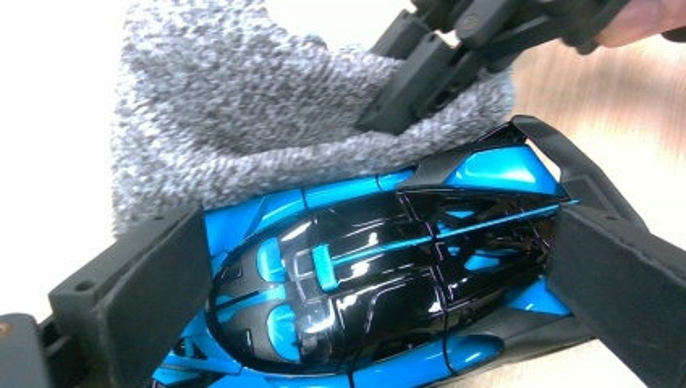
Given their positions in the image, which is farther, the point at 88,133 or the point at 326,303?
the point at 88,133

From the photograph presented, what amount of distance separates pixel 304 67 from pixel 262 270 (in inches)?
2.30

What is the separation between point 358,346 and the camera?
0.083 meters

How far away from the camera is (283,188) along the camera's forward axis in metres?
0.108

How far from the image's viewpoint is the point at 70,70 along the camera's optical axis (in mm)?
164

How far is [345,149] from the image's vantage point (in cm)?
11.2

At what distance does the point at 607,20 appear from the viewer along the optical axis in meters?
0.090

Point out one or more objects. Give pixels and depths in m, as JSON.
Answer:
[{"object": "cloth", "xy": [243, 104], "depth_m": 0.103}]

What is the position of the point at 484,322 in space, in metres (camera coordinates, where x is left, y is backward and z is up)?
(-0.035, -0.087, -0.032)

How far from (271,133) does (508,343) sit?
3.47 inches

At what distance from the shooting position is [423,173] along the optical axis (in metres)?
0.110

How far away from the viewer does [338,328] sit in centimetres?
8.3

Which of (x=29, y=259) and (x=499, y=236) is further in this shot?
(x=29, y=259)

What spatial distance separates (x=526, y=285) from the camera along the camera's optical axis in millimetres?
92

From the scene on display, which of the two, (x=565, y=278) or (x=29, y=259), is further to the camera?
(x=29, y=259)

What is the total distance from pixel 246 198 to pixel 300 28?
0.404 feet

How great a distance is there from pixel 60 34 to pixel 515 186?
0.728ft

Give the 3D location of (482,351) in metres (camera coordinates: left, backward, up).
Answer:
(-0.034, -0.086, -0.039)
